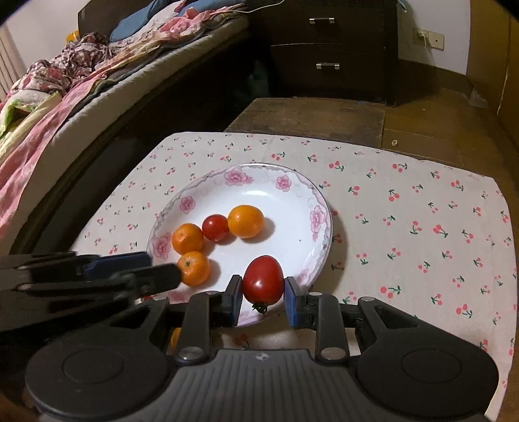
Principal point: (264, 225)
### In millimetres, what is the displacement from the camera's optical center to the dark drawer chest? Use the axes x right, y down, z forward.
(287, -665, 700)

